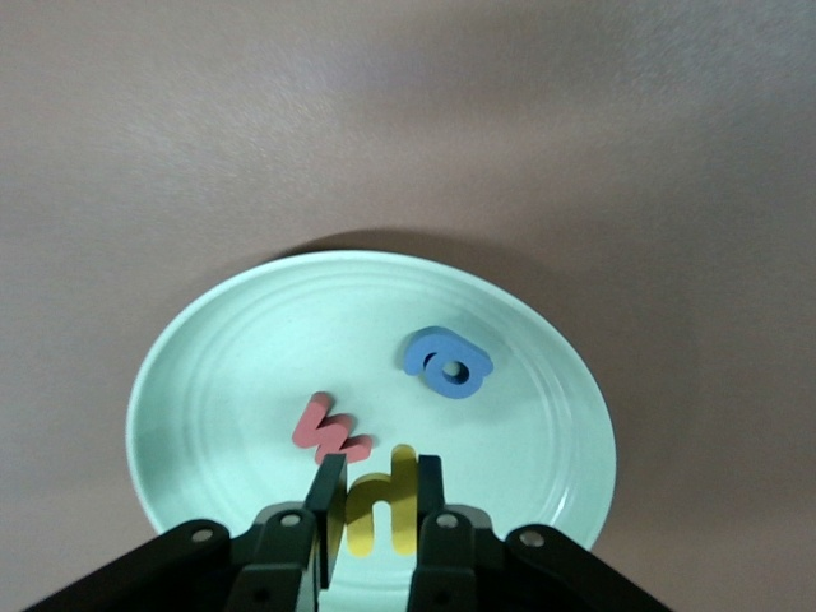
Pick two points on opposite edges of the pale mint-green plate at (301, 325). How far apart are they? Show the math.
Actual span ≈ 17.9 cm
Edge pixels: (134, 387), (603, 403)
Span in the image = √((603 - 134)² + (403 - 387)²) = 469 px
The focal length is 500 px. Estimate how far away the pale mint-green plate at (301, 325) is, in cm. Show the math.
Distance = focal length · actual span / span in the image = 500 · 17.9 / 469 = 19.1 cm
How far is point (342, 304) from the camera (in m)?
0.194
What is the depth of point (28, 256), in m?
0.201
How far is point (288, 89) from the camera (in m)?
0.172
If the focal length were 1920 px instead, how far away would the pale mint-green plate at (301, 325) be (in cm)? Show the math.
Distance = focal length · actual span / span in the image = 1920 · 17.9 / 469 = 73.3 cm
